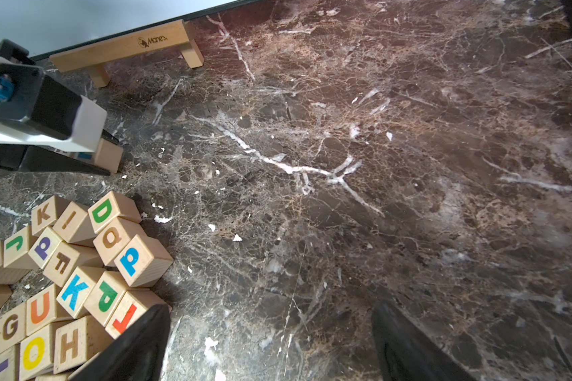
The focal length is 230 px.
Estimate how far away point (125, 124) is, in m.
0.297
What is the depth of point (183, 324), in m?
0.190
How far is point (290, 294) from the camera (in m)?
0.180
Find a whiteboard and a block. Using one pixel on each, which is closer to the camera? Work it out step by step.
Whiteboard: at (50, 14), depth ≈ 26.9 cm
Block: at (143, 260), depth ≈ 18.8 cm
Comparison: 18.8 < 26.9
Closer: block
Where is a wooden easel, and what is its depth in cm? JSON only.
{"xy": [173, 34], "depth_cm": 25.2}
